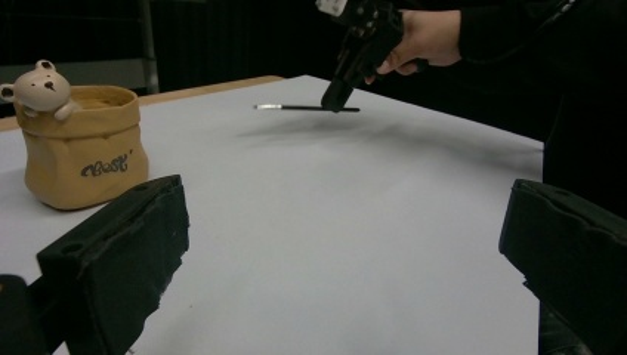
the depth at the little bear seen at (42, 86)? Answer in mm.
198 millimetres
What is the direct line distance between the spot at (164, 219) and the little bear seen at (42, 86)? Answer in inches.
7.5 inches
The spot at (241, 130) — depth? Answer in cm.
42.3 centimetres
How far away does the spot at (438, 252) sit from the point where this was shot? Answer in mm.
259 millimetres
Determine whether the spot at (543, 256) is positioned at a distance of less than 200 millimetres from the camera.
Yep
